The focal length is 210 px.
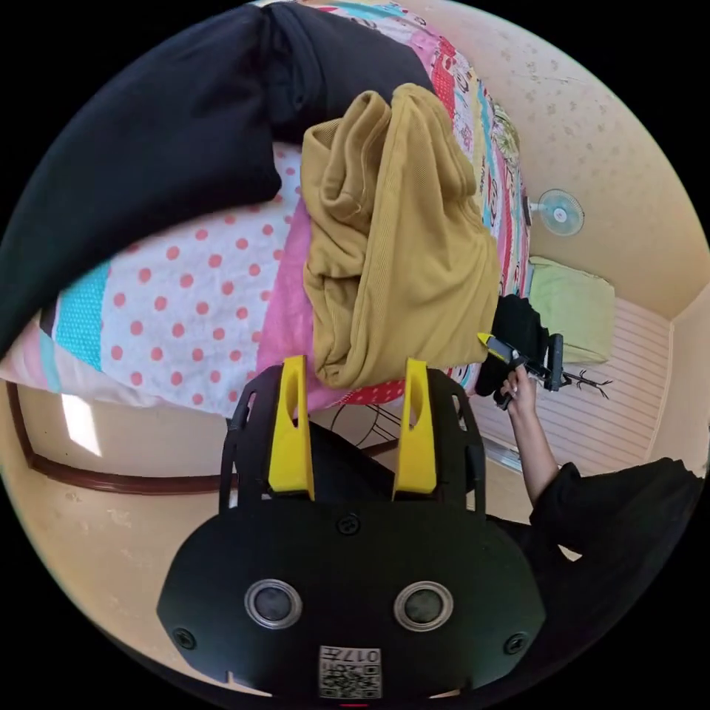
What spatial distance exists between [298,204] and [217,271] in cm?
8.0

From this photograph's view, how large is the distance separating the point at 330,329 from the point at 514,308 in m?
0.60

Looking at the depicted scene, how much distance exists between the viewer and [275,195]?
4.22 inches

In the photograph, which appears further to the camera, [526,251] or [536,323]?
[526,251]

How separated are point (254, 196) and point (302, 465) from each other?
151 millimetres

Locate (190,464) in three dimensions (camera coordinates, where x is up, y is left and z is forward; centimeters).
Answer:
(-41.7, 67.9, 62.3)

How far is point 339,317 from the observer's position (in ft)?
0.49

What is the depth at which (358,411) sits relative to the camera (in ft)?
4.01

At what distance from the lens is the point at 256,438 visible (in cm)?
7.4

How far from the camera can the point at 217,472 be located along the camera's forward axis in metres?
0.72

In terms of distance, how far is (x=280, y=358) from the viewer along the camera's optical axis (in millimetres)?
156

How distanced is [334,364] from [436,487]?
117 millimetres

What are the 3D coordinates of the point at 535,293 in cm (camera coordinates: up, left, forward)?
(68.0, -178.4, 156.2)

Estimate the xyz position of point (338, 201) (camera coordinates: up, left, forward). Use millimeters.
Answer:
(102, 12, 109)

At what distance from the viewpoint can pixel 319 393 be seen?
180 mm

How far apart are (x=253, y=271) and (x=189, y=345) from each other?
6.4 centimetres

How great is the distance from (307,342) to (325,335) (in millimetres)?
20

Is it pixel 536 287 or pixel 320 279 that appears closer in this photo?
pixel 320 279

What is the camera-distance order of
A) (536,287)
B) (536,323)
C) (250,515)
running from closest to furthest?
(250,515) < (536,323) < (536,287)

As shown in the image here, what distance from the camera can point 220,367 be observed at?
127 millimetres

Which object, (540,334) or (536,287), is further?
(536,287)

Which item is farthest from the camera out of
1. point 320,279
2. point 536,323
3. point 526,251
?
point 526,251

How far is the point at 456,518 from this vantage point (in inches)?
1.80
